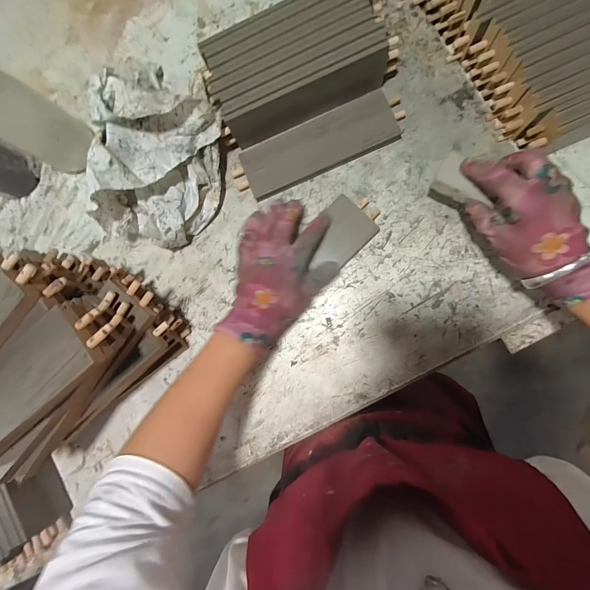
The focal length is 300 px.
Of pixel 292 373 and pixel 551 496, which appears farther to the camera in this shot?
pixel 292 373

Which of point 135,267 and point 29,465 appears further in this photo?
point 135,267

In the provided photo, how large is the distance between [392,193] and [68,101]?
0.50m

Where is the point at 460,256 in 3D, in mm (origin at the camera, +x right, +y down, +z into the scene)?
(205, -48, 376)

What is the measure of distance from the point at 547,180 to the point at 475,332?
17.6 cm

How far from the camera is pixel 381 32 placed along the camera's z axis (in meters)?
0.34

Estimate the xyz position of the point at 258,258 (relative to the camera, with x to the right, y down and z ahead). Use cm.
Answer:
(-4.1, -4.1, 34.6)

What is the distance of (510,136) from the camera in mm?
372

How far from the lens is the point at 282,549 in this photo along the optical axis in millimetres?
200

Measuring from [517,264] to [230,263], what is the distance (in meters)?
0.33

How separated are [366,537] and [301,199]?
1.167 ft

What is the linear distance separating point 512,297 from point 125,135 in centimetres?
49.0

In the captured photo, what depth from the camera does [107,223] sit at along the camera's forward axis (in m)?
0.39

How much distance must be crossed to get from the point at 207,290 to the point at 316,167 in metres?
0.22

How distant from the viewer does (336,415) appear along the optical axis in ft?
1.26

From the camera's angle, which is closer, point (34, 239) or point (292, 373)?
point (292, 373)

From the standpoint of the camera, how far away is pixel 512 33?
33.7 cm

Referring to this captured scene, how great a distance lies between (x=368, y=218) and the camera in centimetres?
37.9

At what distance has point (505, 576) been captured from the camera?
15.1 cm

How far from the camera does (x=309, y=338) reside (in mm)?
396

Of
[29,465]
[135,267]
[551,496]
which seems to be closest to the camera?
[551,496]

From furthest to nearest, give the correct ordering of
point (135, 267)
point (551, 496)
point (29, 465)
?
point (135, 267) > point (29, 465) > point (551, 496)

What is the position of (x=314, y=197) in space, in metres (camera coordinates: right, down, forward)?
(0.026, -0.130, 0.404)
